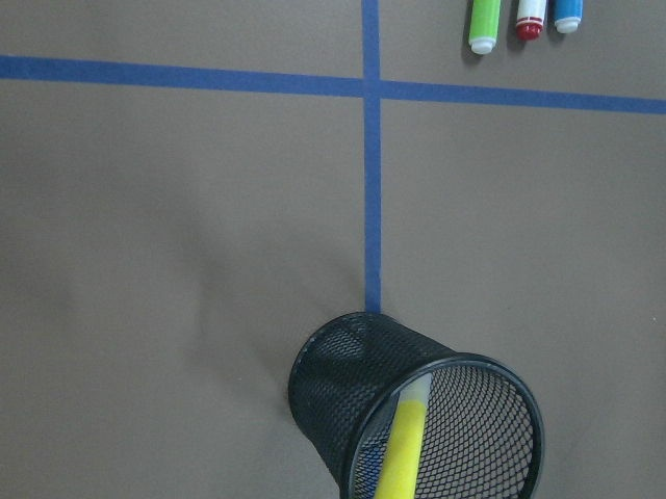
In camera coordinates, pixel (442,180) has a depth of 28.5 centimeters.
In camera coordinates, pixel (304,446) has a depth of 27.1 centimeters.
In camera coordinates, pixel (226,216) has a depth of 24.4 centimeters.
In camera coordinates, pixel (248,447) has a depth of 25.9 centimeters.
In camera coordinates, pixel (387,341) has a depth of 22.6 centimeters.
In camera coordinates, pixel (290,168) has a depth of 25.3 centimeters.
